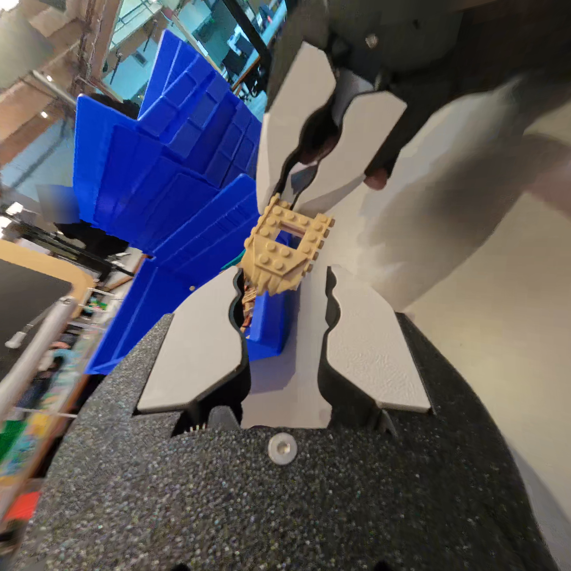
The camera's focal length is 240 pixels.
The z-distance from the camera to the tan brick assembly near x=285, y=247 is 12.5 centimeters.
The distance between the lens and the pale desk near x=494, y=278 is 16.0 centimeters.
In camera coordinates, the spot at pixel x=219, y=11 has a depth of 471.6 centimeters.
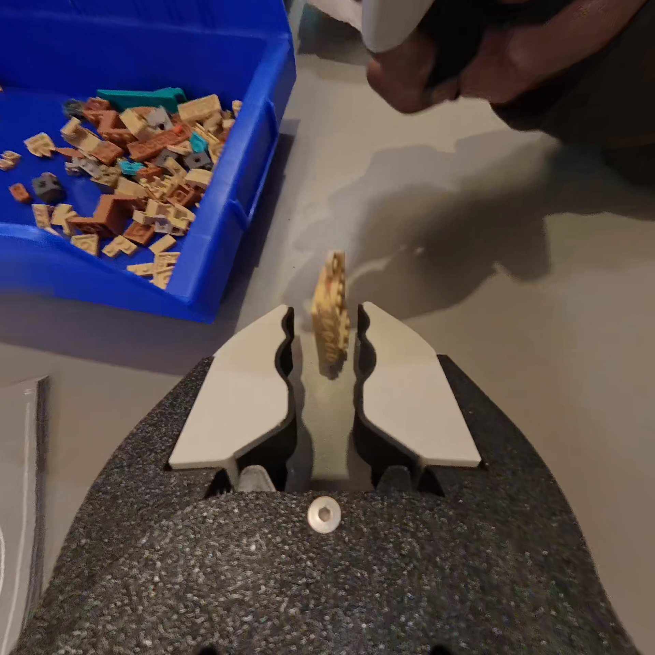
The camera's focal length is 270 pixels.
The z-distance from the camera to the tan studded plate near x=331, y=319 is 12.3 centimeters.
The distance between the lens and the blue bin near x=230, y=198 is 14.4 centimeters.
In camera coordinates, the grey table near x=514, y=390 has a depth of 15.7 centimeters.
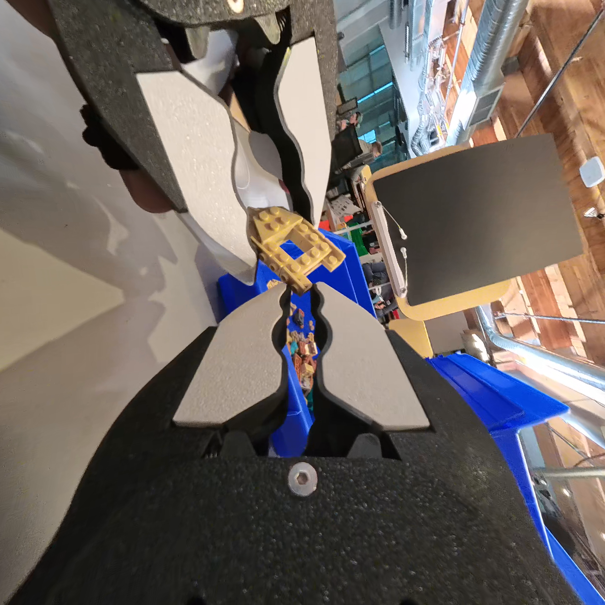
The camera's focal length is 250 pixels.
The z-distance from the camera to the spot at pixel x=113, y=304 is 14.8 centimeters.
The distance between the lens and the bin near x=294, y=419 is 21.6 centimeters.
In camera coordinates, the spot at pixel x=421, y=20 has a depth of 485.5 centimeters.
